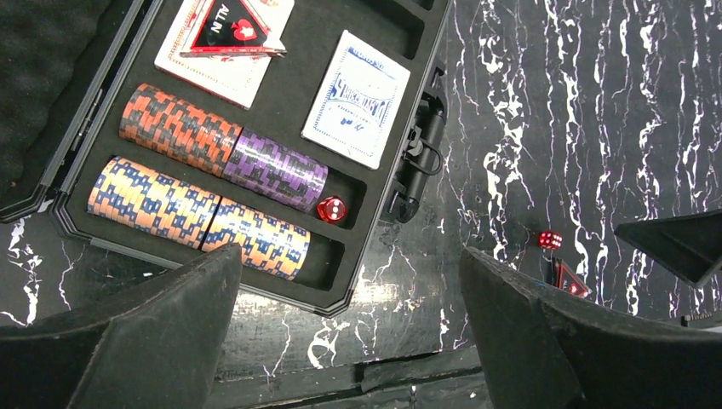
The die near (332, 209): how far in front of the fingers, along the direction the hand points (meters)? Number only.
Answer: 0.104
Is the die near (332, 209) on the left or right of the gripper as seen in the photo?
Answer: left
